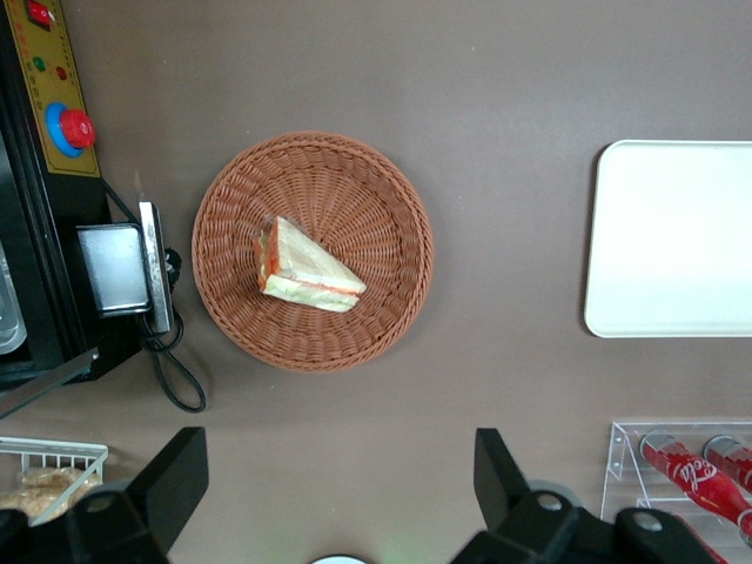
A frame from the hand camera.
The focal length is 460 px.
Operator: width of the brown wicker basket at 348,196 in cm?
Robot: 28.9cm
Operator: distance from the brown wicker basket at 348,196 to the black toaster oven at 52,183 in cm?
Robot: 32.0cm
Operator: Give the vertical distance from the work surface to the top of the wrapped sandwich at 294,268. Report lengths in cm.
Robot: 13.2cm
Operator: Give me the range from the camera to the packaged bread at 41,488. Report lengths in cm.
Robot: 60.8cm
